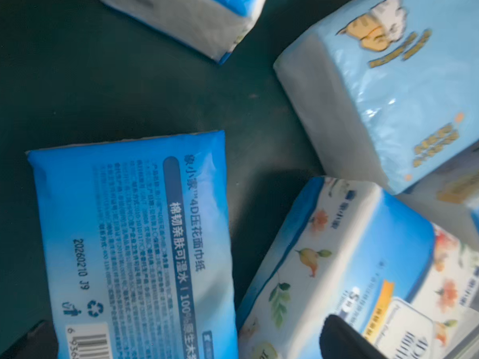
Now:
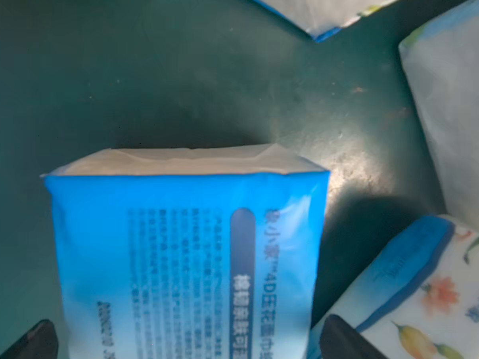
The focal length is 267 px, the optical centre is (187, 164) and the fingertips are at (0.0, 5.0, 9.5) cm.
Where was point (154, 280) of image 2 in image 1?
[114, 214]
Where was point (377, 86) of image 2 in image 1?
[265, 92]
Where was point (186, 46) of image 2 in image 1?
[128, 72]
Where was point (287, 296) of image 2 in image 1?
[207, 216]
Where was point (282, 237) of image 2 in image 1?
[198, 173]
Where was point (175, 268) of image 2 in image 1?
[129, 203]
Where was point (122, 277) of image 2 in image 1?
[91, 217]
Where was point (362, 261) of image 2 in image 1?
[279, 220]
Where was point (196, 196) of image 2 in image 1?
[138, 152]
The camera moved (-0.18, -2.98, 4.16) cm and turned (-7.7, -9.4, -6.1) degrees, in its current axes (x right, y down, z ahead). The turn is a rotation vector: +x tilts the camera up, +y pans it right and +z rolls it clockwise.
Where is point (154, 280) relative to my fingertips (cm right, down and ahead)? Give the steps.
Match in image 1: (114, 214)
Lens distortion: small
With the camera's turn undone = (114, 214) rotated by (7.7, 9.4, 6.1) degrees = (157, 171)
Parallax in y = 171 - 280 = -109 px
Pixels from centre = 171 - 164 = 7 px
Depth = (focal length × move down - pixels from centre × move ahead) / parallax = (267 × (-2.98) - 7 × 4.16) / (-109) = (-795.66 - 29.12) / (-109) = -824.78 / (-109) = 7.6 cm
Right of the camera ≈ -0.9 cm
Down from the camera ≈ 3.1 cm
From the fingertips = (right, down, depth) - fingertips = (-0.9, 3.1, 7.6) - (0.0, 5.0, 9.5) = (-0.9, -1.9, -1.9) cm
If I closed now, would that point be between the fingertips? no
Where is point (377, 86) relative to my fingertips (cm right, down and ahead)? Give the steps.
Match in image 1: (265, 92)
Lens distortion: small
With the camera's turn undone = (265, 92) rotated by (7.7, 9.4, 6.1) degrees = (331, 58)
Parallax in x = 331 - 377 = -46 px
Pixels from centre = 331 - 187 = 144 px
Depth = (focal length × move right - pixels from centre × move ahead) / parallax = (267 × (-0.18) - 144 × 4.16) / (-46) = (-48.06 - 599.04) / (-46) = -647.1 / (-46) = 14.1 cm
Right of the camera ≈ 10.1 cm
Down from the camera ≈ -3.9 cm
From the fingertips = (right, down, depth) - fingertips = (10.1, -3.9, 14.1) - (0.0, 5.0, 9.5) = (10.1, -8.9, 4.6) cm
If I closed now, would that point be between the fingertips? no
